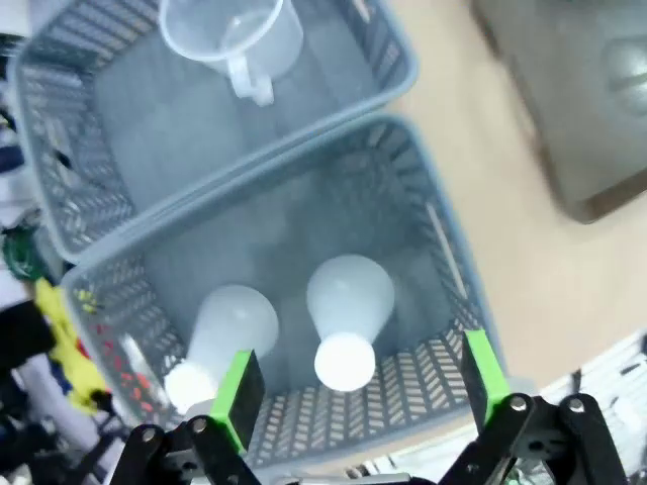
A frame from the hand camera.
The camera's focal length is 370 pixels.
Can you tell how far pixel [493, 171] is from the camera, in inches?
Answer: 13.0 in
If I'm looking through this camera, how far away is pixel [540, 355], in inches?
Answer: 14.3 in
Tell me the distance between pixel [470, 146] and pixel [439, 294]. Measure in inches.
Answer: 5.9 in
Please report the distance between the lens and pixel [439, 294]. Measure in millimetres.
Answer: 355 mm
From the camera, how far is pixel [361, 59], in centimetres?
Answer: 31.3 cm
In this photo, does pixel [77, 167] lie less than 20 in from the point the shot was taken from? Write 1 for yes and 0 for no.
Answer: 1
